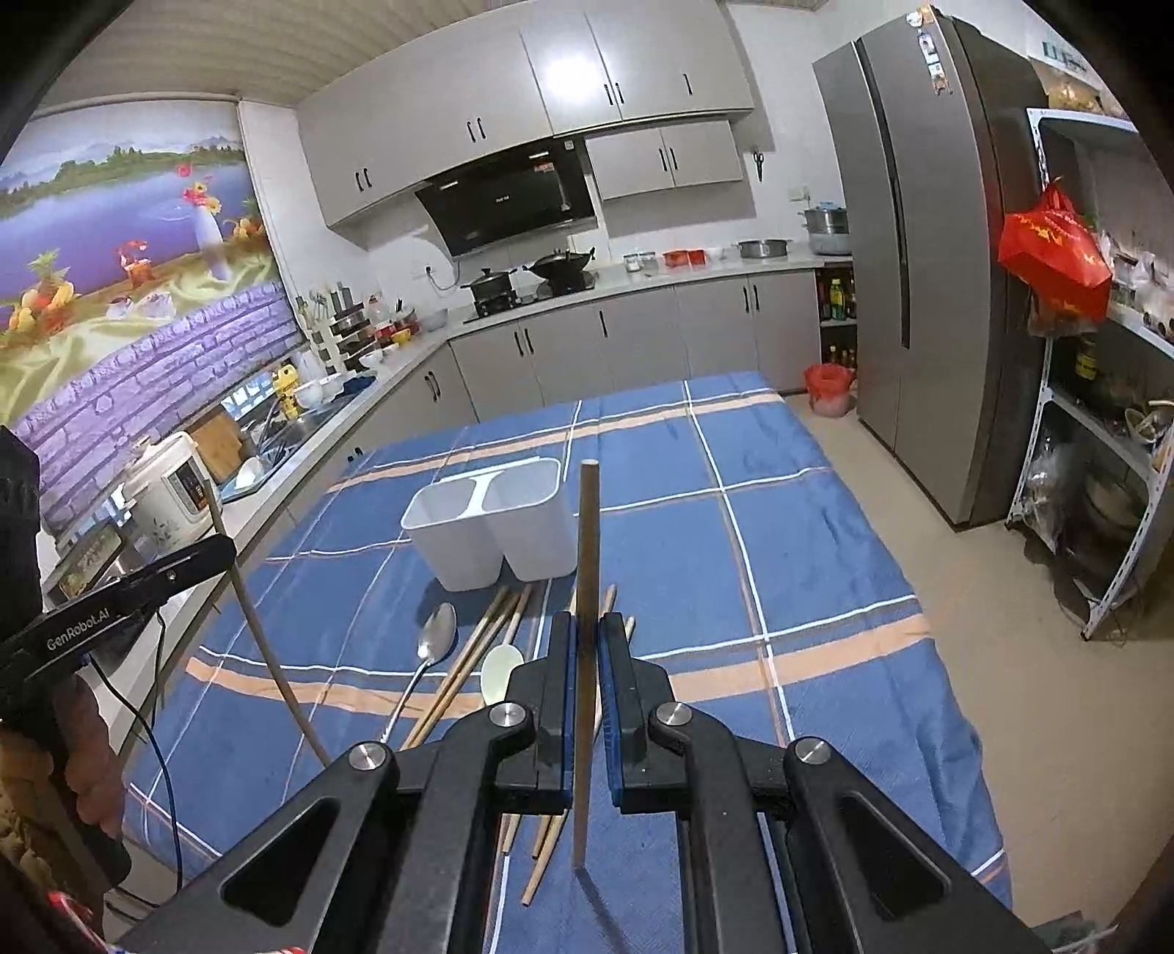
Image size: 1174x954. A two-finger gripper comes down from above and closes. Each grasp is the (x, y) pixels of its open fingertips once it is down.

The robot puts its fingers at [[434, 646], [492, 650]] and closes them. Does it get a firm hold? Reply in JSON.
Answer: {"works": false, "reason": "slips"}

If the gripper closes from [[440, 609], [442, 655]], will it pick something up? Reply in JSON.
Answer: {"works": false, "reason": "slips"}

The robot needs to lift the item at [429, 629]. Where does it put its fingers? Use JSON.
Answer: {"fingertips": [[417, 630], [464, 636]]}

